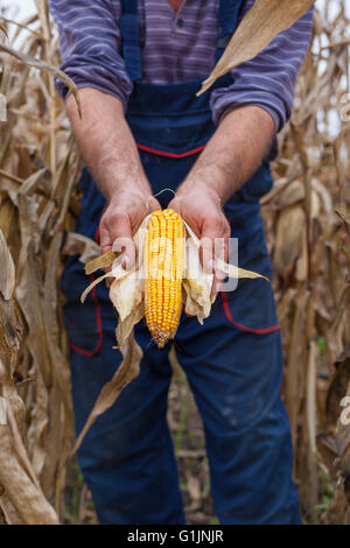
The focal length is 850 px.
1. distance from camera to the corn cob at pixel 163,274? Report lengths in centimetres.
111.7 cm.
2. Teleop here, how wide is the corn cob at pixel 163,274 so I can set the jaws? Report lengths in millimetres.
48 mm.
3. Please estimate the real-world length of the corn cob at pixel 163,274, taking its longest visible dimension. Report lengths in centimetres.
18.5 cm.
